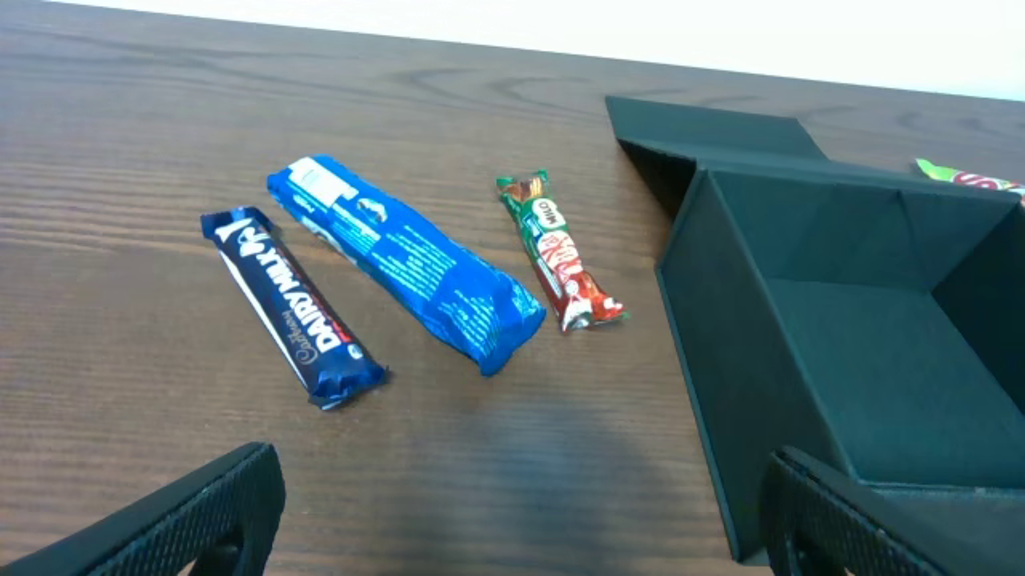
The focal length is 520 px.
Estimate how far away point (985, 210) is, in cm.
30.7
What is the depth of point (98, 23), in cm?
48.4
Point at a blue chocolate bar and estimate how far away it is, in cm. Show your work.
Pixel: (471, 304)
Opposite edges: (379, 283), (428, 221)
Apparent size = sqrt((428 - 379)**2 + (283 - 221)**2) = 79 px
True size ~ 4.2 cm
Depth = focal length * true size / apparent size = 520 * 4.2 / 79 = 27.6 cm
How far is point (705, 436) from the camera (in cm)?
25.6
